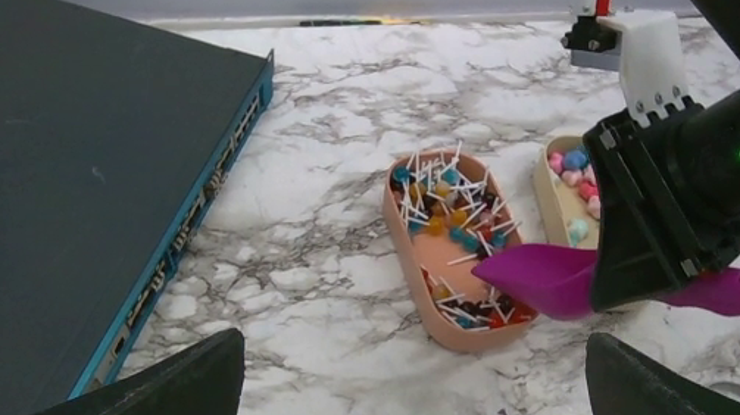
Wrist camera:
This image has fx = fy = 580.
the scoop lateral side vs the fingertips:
right
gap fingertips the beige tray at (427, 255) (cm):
37.2
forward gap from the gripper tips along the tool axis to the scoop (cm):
17.4
